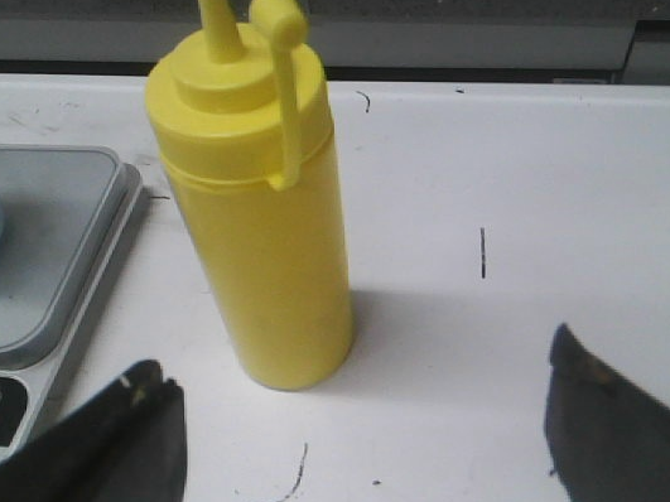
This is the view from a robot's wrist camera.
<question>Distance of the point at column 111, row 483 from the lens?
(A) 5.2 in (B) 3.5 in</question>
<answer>B</answer>
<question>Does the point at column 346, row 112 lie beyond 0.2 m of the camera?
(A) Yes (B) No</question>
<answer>A</answer>
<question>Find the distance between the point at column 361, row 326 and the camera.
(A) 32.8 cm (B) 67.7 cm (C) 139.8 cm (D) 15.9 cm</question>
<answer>A</answer>
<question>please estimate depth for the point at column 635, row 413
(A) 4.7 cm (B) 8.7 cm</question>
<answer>B</answer>
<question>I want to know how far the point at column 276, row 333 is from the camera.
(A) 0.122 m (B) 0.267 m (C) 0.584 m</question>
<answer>B</answer>
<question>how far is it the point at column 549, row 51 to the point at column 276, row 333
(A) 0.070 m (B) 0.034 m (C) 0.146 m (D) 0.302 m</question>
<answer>D</answer>
